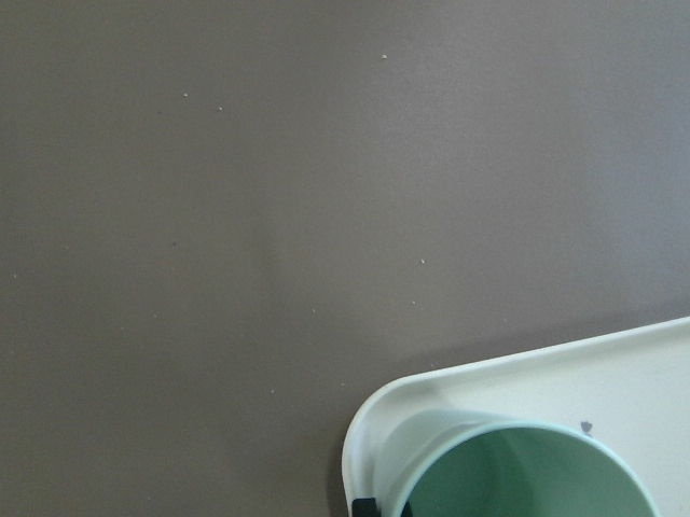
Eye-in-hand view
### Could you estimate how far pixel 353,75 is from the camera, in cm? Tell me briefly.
Estimated at 25.2 centimetres.

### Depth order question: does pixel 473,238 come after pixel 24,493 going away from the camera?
Yes.

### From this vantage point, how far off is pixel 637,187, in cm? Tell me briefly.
Roughly 26.1 centimetres.

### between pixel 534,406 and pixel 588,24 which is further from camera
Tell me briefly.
Pixel 588,24 is further.

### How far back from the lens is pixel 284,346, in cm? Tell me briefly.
I'd estimate 22.0 centimetres.

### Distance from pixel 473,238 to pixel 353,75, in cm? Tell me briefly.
Looks like 10.1 centimetres.

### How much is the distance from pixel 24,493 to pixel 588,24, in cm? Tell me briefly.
Around 35.3 centimetres, point to point.

